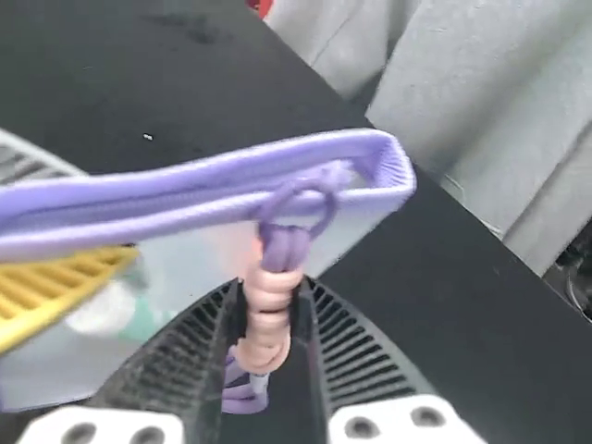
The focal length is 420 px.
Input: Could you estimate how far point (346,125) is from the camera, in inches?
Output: 19.3 in.
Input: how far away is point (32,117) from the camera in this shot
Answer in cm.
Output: 38.2 cm.
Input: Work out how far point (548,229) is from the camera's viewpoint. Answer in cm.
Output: 59.3 cm.
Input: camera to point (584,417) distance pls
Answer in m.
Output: 0.335 m.
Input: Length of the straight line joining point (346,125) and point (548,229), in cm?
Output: 33.9 cm.
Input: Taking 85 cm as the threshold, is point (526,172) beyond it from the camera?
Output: No.
